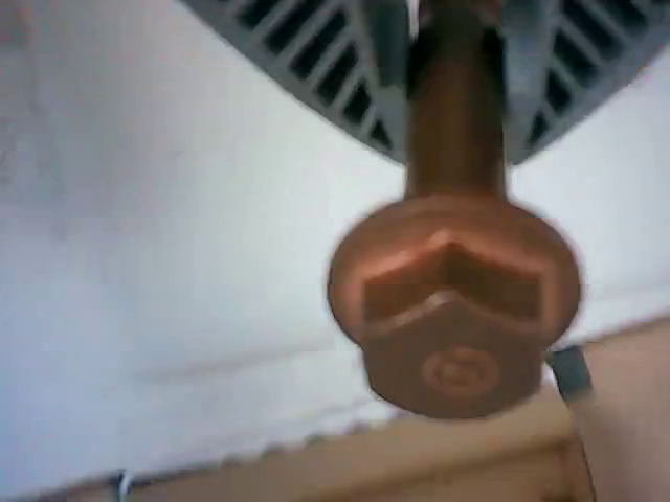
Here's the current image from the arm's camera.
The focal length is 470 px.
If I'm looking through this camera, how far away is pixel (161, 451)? The camera is 12.4 in from pixel (161, 451).
